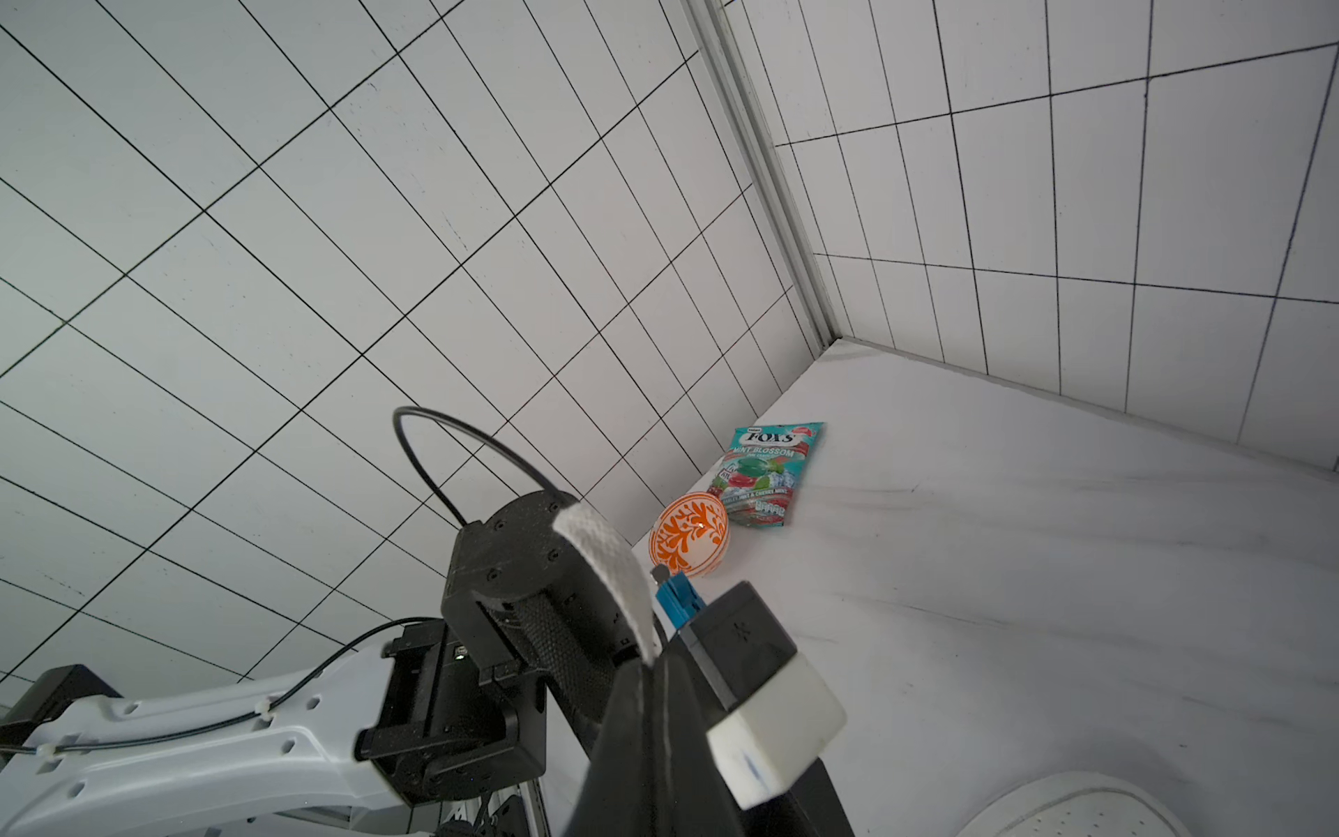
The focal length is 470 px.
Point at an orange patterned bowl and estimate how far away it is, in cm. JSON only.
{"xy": [690, 536], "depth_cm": 62.7}
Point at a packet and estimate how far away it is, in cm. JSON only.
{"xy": [764, 460], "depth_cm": 65.0}
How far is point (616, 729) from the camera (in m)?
0.074
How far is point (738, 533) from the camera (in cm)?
63.0
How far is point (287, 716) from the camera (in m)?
0.235
